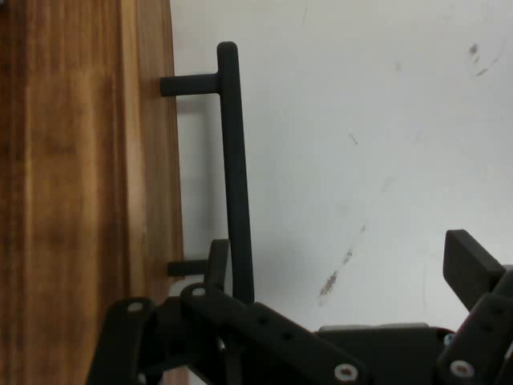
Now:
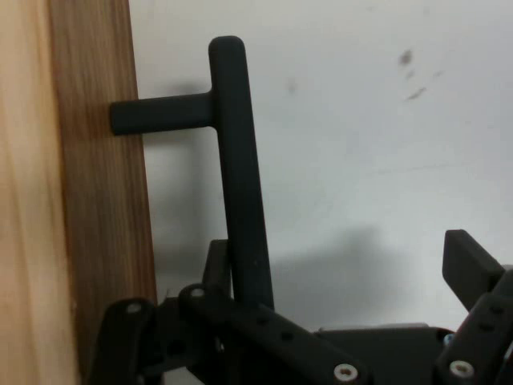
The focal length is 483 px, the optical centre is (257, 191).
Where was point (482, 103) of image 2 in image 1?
out of view
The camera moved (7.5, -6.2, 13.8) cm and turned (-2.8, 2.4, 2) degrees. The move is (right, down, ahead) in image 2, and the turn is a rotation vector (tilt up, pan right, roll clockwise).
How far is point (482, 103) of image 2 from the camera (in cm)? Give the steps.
Match in image 1: out of view, so can't triangulate
Depth by eye ~ 24.7 cm
